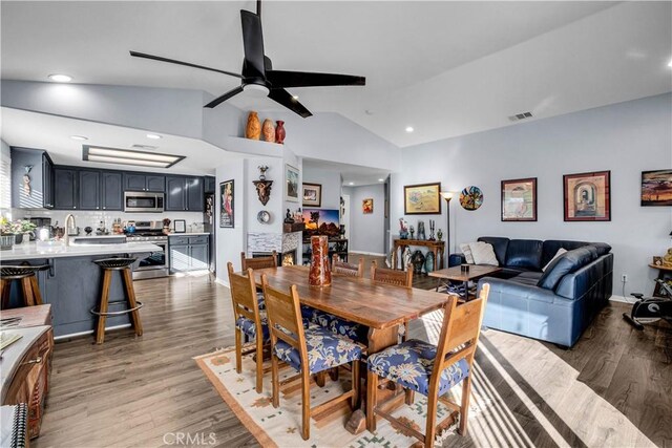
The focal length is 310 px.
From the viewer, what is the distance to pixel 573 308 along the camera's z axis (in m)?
3.02

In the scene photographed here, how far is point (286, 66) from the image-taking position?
3600 mm

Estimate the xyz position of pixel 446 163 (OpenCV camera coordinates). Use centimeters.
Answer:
(241, -132, 684)

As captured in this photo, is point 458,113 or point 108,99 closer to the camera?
point 108,99

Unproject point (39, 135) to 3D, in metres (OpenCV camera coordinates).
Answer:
(-3.66, -1.09, 3.88)

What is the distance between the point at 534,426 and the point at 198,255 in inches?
258

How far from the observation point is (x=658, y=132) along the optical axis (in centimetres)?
444

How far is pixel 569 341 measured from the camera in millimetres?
3000

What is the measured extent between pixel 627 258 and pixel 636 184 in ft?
3.64

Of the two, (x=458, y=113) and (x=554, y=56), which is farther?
(x=458, y=113)

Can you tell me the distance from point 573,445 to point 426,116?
5.32m

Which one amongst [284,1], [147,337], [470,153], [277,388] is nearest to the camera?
[277,388]

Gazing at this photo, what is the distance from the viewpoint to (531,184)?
18.5ft

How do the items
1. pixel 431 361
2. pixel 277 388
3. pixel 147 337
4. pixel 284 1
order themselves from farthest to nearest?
pixel 147 337 → pixel 284 1 → pixel 277 388 → pixel 431 361

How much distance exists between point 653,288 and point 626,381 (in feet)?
10.3

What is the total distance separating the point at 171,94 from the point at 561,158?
19.7 feet

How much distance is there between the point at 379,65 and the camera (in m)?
3.91

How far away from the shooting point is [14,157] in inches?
175

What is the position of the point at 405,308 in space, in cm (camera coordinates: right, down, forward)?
(40, 49, 182)

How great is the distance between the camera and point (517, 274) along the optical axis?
4930 millimetres

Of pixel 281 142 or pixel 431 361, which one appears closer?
pixel 431 361

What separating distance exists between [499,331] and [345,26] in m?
3.56

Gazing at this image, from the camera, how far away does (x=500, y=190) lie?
6.05 meters
